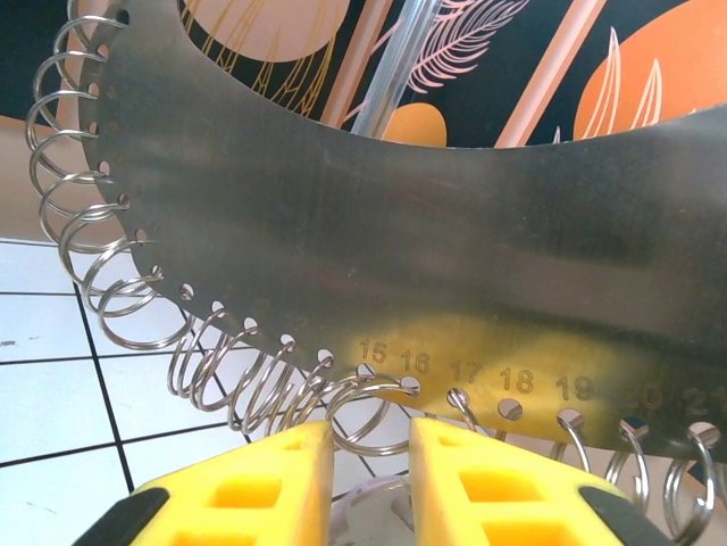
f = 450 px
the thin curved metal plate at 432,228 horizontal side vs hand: right
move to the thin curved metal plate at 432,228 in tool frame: 1.1 cm right, 4.2 cm up, 1.4 cm forward
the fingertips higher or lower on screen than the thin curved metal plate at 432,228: lower
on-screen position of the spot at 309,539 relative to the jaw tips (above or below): below
